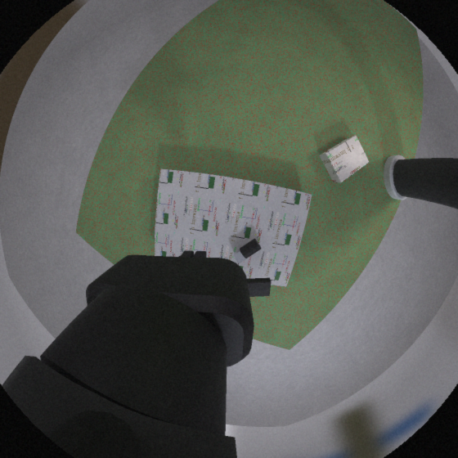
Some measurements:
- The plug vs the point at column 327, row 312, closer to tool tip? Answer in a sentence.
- When the plug and the point at column 327, row 312 are compared by distance to the fingertips, the closer is the plug.
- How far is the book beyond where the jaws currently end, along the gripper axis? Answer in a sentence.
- In the pointing direction, the distance still to close between the jaws and the book is 7.1 centimeters.
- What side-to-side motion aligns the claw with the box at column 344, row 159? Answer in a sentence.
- The horizontal offset in the image from the tool tip to the box is 20.8 centimeters to the right.
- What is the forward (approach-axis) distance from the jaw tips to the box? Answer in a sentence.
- The approach depth from the fingertips to the box is about 7.1 centimeters.
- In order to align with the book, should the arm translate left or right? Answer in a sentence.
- Relative to the end effector, the book falls on the right.
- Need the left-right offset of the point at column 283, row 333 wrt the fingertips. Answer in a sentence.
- The side-to-side move that centers the gripper on the point at column 283, row 333 is 15.2 centimeters to the right.
